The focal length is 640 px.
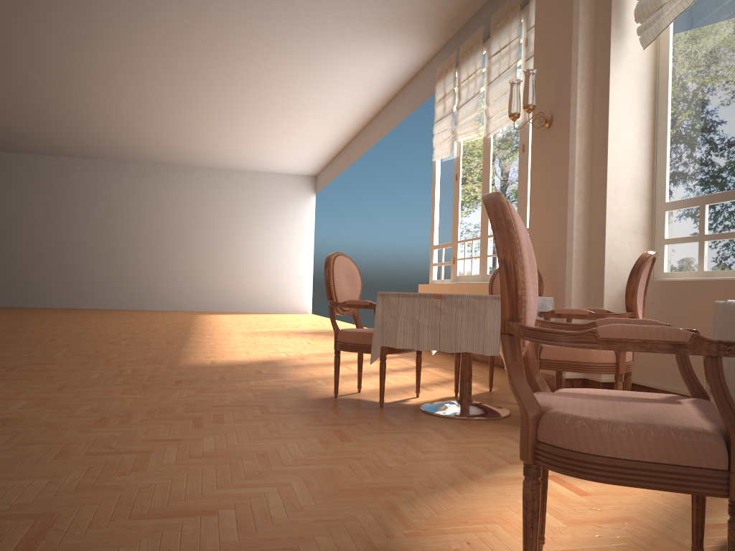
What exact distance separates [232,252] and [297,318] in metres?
4.05

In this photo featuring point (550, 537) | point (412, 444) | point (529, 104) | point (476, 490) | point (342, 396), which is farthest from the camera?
point (529, 104)

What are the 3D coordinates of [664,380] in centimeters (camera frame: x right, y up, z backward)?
(180, -59, -386)

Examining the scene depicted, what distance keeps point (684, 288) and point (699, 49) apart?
4.86 ft

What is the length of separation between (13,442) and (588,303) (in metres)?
3.44

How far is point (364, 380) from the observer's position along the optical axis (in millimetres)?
4839

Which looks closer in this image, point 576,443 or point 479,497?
point 576,443

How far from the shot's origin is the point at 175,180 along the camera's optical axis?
57.4 ft

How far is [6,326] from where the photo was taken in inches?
372

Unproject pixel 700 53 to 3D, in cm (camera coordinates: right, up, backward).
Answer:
(203, 140, -388)

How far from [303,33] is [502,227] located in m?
7.60

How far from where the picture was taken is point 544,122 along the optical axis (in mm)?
4596

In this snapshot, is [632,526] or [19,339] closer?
[632,526]

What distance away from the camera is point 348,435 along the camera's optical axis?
2.98m

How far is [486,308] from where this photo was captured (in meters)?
3.23

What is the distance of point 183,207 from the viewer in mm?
17538

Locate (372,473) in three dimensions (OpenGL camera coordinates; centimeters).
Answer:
(2, -71, -237)

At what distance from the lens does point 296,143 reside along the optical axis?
14412 mm

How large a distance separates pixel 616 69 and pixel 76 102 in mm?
10504

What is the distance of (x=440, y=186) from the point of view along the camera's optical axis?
8.20 meters

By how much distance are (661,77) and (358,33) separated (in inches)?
191

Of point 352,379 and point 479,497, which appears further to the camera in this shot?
point 352,379

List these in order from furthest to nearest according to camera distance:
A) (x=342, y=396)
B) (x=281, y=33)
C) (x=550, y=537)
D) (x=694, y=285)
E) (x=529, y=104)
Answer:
1. (x=281, y=33)
2. (x=529, y=104)
3. (x=342, y=396)
4. (x=694, y=285)
5. (x=550, y=537)
